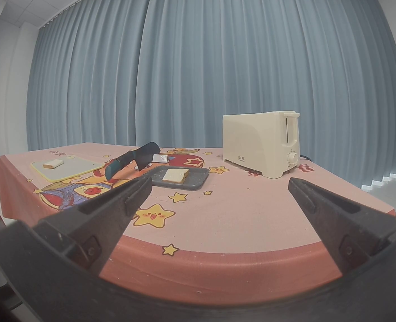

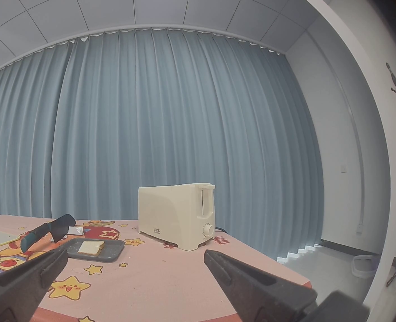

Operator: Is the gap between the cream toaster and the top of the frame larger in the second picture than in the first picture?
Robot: Yes
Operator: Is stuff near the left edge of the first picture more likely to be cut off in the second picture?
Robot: Yes
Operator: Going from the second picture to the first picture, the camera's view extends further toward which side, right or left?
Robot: Left
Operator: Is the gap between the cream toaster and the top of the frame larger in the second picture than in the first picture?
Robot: Yes
